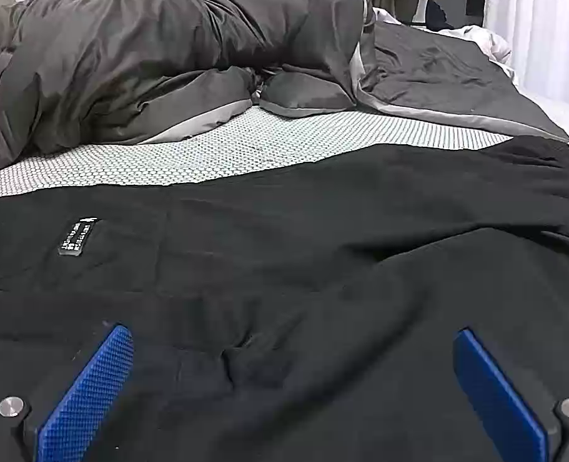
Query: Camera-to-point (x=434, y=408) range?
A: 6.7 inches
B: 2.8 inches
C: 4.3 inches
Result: A
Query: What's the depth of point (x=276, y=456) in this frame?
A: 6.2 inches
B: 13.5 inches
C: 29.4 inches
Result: A
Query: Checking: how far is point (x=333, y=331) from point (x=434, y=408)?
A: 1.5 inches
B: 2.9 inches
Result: B
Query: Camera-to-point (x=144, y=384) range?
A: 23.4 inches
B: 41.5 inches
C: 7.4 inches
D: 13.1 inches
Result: C
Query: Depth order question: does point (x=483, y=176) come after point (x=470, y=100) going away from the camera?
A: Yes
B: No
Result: B
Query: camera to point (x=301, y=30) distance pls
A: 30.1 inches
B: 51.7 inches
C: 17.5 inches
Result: A
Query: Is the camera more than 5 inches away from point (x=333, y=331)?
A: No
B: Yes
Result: B
